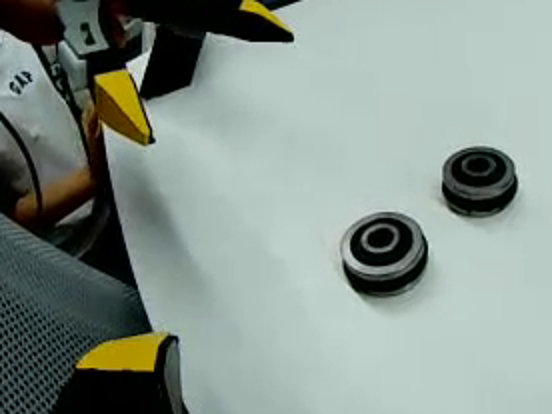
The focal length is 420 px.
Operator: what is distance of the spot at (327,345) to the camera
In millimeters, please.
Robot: 192
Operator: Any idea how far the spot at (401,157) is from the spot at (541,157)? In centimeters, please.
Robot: 9
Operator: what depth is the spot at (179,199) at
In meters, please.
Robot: 0.32
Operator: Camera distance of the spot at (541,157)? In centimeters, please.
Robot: 22
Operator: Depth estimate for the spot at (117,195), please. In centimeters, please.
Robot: 35
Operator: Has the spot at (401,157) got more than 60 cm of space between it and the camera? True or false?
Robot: false
